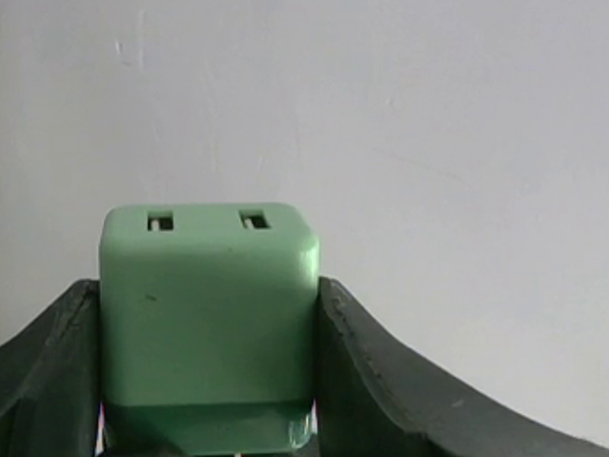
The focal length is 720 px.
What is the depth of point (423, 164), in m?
0.72
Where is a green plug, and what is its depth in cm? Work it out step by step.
Location: (206, 284)
Endpoints: (209, 204), (209, 454)
Span in the image = 454 - 204 = 250 px
Actual span ≈ 4.8 cm
Depth = focal length * actual span / span in the image = 720 * 4.8 / 250 = 13.8 cm
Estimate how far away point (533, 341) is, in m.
0.74
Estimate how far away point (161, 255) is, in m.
0.13
